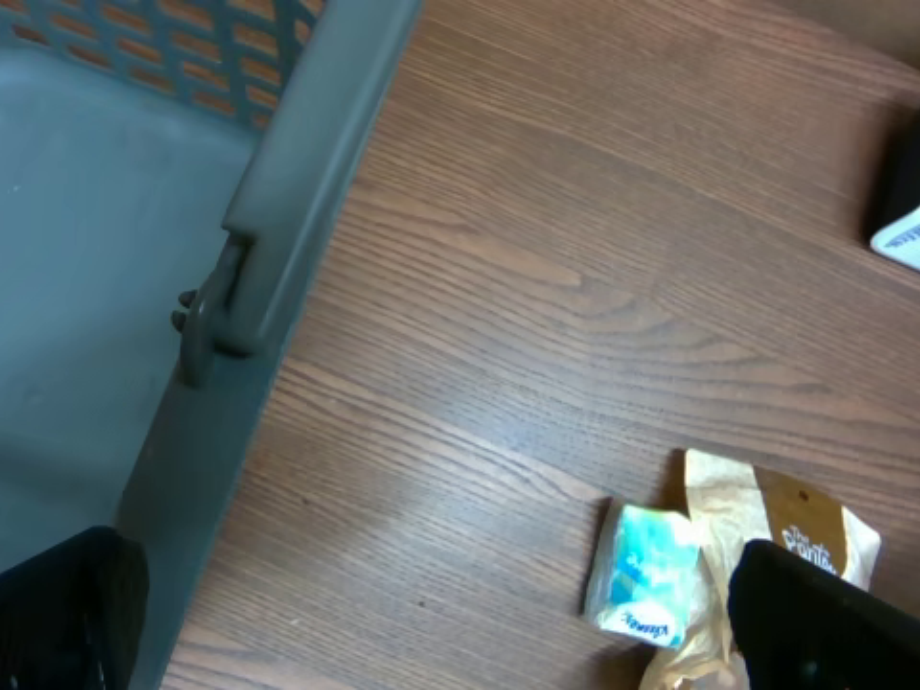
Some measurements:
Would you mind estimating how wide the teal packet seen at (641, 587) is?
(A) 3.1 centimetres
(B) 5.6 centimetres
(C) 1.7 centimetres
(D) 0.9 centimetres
B
